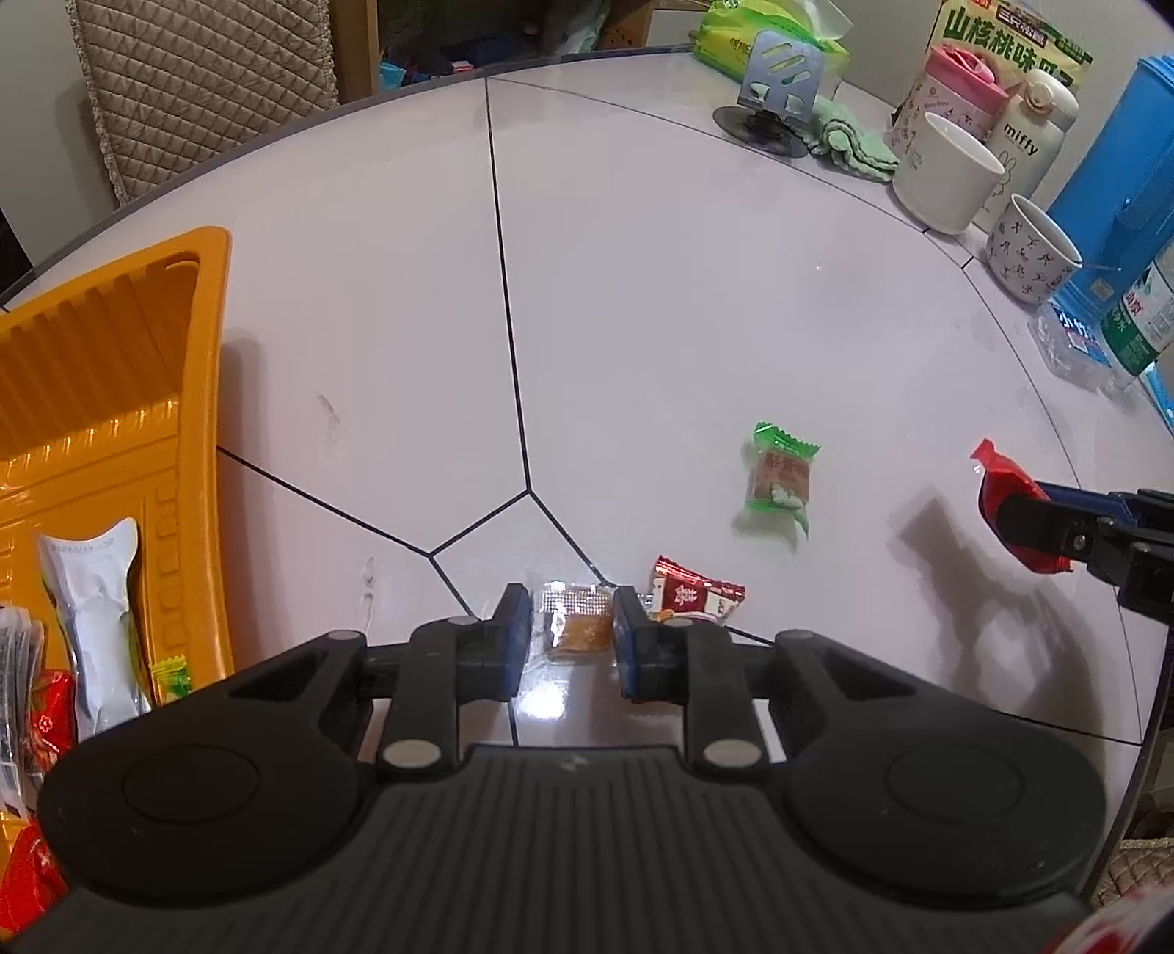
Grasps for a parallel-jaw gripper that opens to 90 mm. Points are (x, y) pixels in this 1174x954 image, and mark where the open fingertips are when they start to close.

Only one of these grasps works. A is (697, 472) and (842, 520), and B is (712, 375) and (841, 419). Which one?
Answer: A

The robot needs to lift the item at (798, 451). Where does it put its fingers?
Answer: [[721, 461], [819, 500]]

